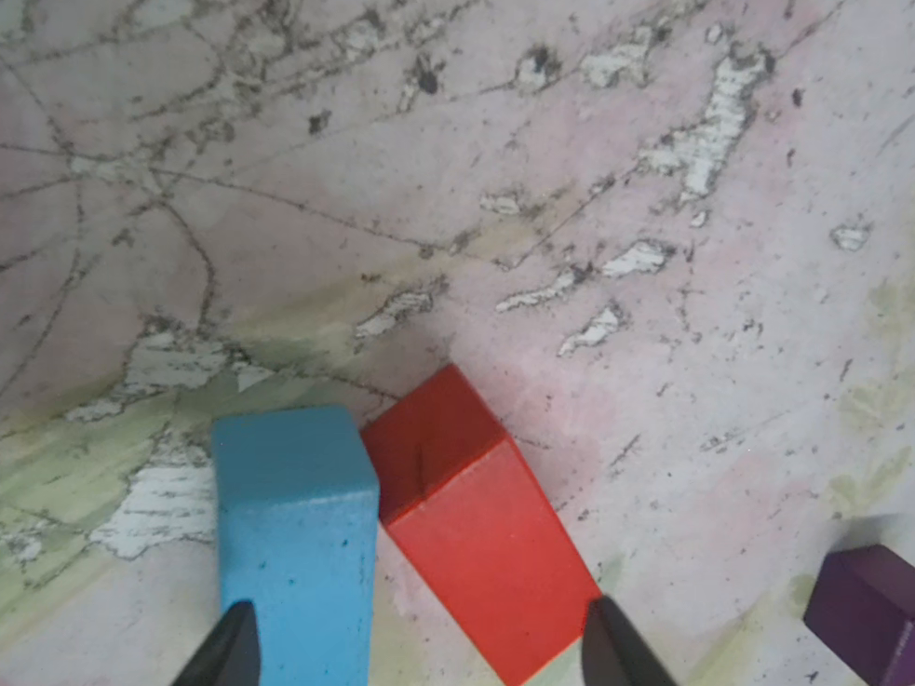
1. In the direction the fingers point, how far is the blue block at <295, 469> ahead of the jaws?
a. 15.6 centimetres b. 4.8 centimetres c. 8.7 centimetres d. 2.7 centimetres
d
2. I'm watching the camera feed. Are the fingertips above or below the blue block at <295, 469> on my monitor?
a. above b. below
b
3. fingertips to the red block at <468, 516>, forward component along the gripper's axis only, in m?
0.027 metres
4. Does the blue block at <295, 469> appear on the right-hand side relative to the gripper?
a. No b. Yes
a
